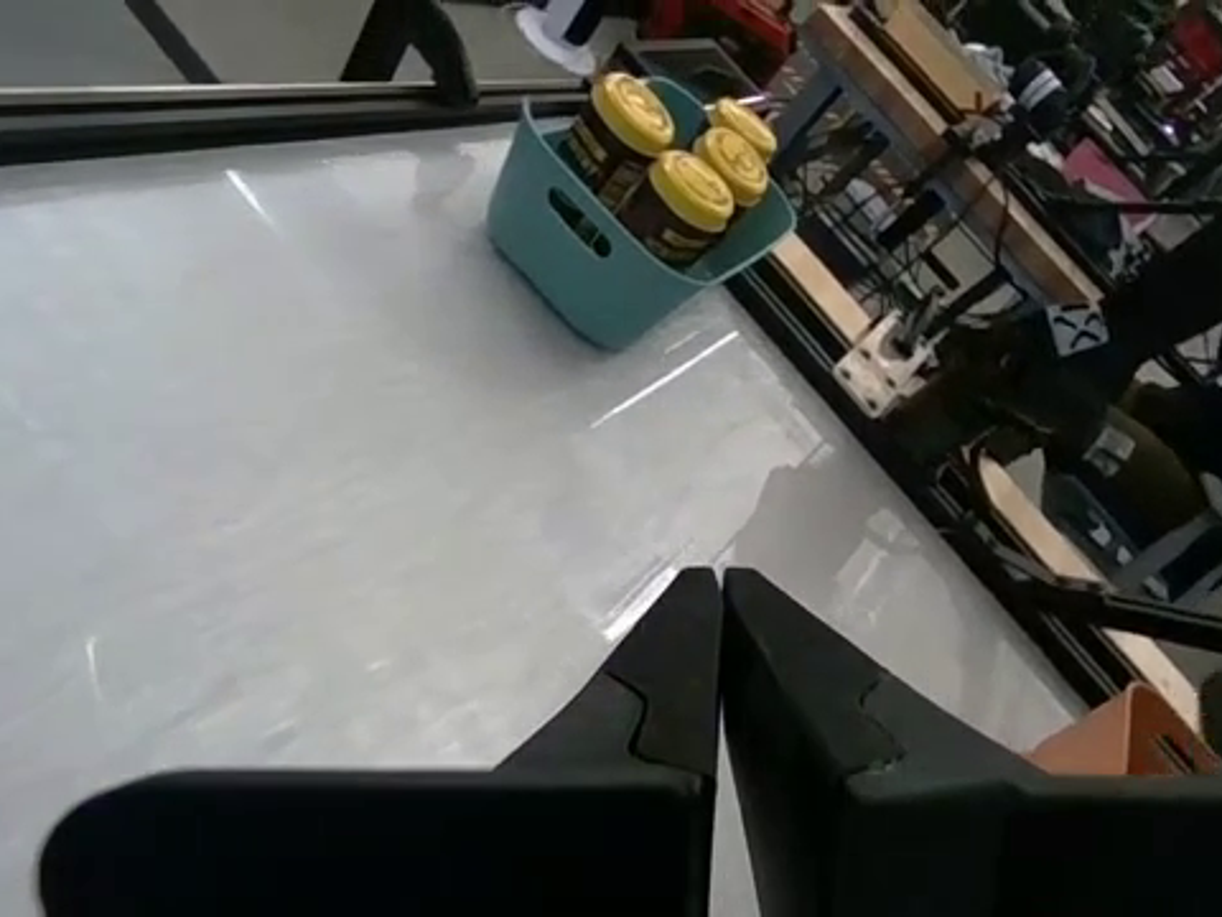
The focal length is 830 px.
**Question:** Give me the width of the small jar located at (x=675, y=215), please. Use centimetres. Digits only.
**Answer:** 5.7

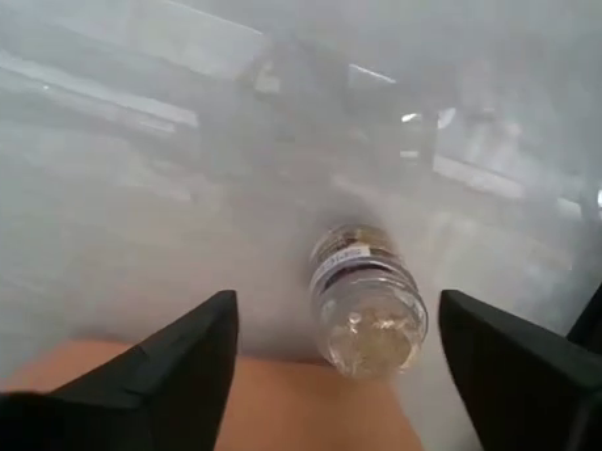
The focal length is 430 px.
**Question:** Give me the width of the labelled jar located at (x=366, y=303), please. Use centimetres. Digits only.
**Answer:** 3.6

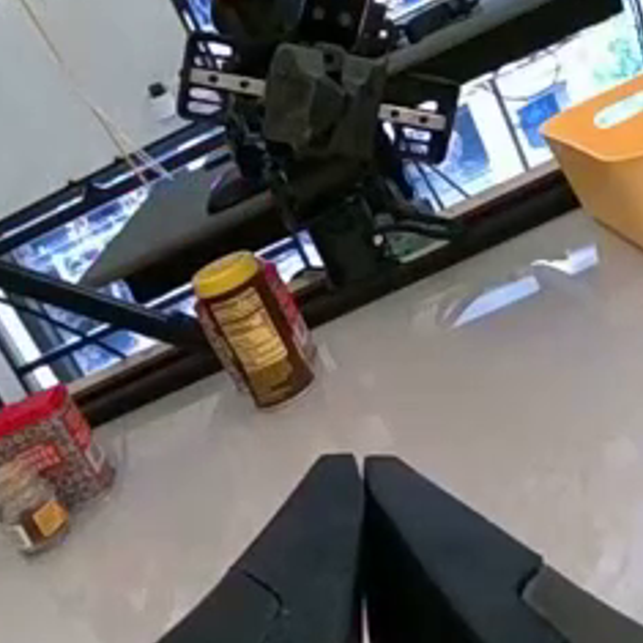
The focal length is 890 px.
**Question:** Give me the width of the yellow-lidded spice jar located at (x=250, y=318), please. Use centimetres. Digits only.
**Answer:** 6.7

